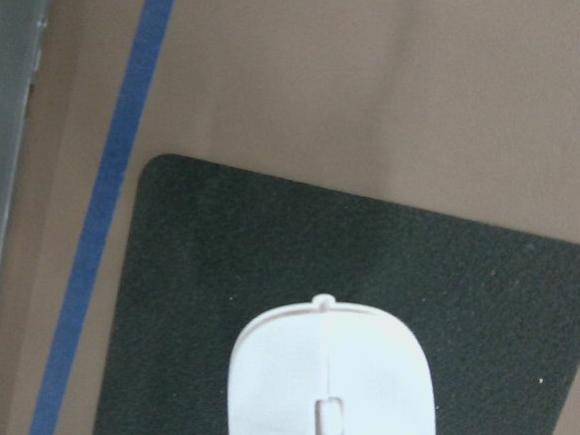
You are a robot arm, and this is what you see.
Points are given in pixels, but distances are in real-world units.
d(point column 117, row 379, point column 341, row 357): 11.4 centimeters
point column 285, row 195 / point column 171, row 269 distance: 5.4 centimeters
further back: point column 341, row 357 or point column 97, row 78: point column 97, row 78
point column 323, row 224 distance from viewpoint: 18.4 centimeters
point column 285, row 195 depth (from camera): 18.1 centimeters
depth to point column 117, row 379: 19.3 centimeters
